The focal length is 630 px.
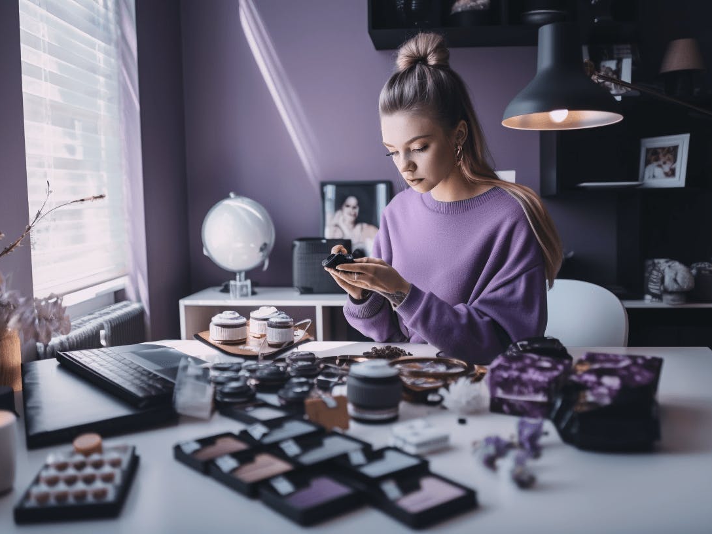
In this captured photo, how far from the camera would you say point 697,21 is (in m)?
3.12

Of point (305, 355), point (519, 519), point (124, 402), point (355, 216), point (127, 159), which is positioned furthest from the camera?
point (355, 216)

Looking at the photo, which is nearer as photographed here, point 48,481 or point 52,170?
point 48,481

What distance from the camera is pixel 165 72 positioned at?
3.00 meters

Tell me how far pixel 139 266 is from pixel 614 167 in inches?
89.9

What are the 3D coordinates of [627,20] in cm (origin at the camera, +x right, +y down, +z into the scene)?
(124, -112, 297)

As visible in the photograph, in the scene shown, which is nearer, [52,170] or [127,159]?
[52,170]

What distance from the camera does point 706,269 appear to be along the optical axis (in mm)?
2839

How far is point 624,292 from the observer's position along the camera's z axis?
2.96m

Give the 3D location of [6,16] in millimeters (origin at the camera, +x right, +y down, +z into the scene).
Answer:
(-940, -673, 1649)

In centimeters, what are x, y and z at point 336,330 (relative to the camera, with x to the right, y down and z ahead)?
(-9, 30, 299)

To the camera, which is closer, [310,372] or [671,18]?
[310,372]

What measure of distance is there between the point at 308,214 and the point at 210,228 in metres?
0.65

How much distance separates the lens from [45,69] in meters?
2.03

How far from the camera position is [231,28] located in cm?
321

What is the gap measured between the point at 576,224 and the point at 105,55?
90.9 inches

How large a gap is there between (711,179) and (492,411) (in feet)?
7.97

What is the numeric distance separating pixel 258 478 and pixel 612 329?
136 cm

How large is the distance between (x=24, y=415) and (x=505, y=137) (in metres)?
2.68

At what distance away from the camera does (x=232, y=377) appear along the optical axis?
119 cm

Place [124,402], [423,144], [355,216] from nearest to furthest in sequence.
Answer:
[124,402] → [423,144] → [355,216]

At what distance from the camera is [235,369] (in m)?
1.24

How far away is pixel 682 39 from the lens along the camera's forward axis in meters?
2.94
